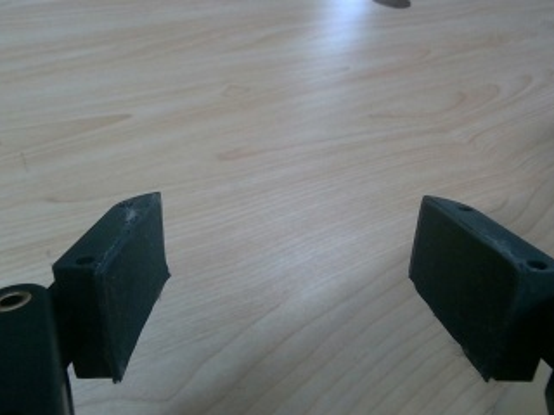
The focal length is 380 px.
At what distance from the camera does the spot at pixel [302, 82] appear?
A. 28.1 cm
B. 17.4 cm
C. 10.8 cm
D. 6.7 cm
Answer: A. 28.1 cm
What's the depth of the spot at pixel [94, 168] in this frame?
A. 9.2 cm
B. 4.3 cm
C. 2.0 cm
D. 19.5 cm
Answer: D. 19.5 cm
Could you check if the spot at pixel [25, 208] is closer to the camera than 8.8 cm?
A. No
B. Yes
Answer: A. No
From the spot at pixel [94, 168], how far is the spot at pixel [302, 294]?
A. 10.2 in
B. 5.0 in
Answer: B. 5.0 in
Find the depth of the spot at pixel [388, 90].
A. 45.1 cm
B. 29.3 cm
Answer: B. 29.3 cm
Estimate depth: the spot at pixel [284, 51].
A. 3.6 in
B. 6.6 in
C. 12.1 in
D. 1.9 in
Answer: C. 12.1 in
